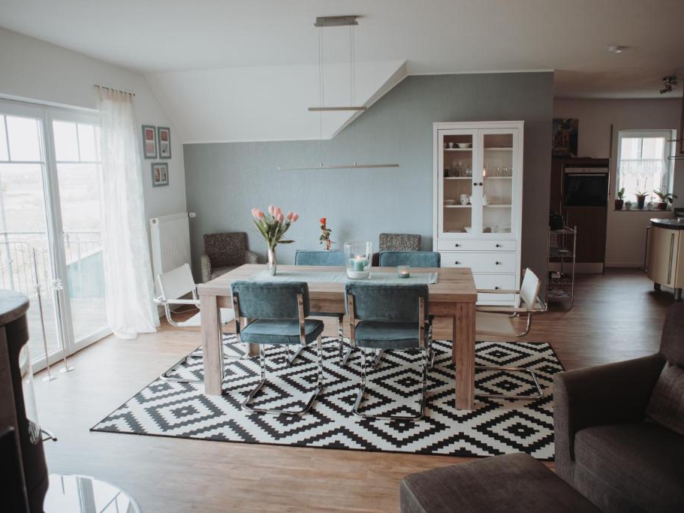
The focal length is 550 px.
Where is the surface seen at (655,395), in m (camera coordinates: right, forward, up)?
(1.41, 2.45, -0.63)

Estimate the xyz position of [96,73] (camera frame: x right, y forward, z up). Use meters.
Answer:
(-2.17, 4.90, 1.61)

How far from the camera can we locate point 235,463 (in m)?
2.98

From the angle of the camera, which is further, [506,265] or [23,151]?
[506,265]

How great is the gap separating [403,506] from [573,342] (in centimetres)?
332

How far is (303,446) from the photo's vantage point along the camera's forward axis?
312 centimetres

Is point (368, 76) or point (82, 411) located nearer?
point (82, 411)

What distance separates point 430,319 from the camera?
12.8 feet

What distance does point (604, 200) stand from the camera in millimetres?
7946

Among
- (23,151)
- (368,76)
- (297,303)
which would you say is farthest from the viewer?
(368,76)

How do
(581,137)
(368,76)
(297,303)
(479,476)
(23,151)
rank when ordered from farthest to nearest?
(581,137)
(368,76)
(23,151)
(297,303)
(479,476)

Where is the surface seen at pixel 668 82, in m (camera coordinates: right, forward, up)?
(3.73, 6.21, 1.99)

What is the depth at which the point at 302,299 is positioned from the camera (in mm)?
3425

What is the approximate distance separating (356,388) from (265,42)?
2814 millimetres

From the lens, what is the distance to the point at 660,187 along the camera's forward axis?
829 centimetres

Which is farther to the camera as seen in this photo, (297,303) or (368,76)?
(368,76)

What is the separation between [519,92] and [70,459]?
16.7 ft

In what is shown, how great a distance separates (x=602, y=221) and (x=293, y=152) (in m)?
4.79

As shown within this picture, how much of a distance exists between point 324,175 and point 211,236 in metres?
1.48

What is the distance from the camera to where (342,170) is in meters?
6.13

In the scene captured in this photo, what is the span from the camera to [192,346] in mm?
4924

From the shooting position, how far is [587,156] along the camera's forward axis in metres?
8.21

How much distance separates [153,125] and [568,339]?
4.64m
